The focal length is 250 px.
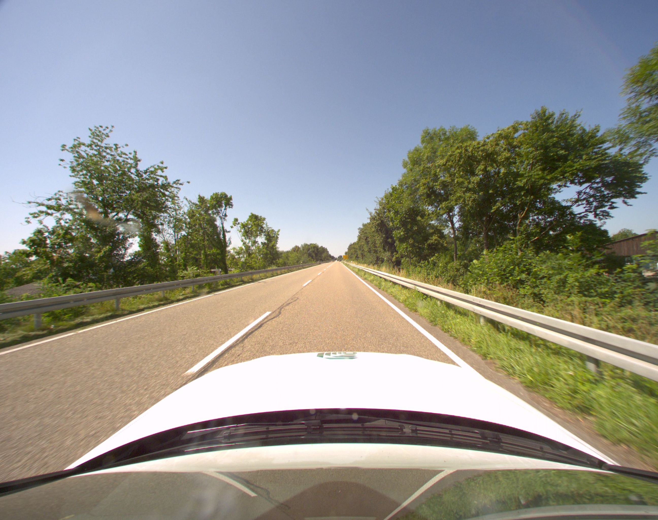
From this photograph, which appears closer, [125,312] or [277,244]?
[125,312]

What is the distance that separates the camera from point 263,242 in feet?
177

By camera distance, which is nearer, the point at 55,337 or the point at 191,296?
the point at 55,337

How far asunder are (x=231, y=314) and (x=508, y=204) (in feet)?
42.3

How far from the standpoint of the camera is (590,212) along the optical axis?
33.6ft

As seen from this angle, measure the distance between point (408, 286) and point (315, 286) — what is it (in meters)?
6.59

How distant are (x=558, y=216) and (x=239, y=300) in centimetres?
1373

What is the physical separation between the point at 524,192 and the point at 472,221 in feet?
8.43

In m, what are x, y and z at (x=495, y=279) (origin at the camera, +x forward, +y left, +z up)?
(7.71, -5.08, -0.66)

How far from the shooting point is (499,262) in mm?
8696

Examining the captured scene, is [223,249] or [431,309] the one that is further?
[223,249]

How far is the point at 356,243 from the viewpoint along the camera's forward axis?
7571 cm

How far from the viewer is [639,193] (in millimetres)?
9198

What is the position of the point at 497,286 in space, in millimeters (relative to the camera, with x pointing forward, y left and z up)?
(6748, -4493, -750)

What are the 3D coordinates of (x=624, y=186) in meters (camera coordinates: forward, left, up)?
(9.24, -10.93, 2.68)

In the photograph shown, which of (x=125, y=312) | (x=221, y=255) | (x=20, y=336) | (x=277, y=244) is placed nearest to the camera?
(x=20, y=336)

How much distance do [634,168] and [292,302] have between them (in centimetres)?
1382

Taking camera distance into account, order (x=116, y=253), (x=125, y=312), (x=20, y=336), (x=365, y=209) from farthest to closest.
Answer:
(x=365, y=209) → (x=116, y=253) → (x=125, y=312) → (x=20, y=336)

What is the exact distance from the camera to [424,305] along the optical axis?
21.0 feet

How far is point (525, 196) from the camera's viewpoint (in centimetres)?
1073

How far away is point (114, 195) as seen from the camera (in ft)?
46.9

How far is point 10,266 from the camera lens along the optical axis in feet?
184

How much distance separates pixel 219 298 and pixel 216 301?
2.22 feet
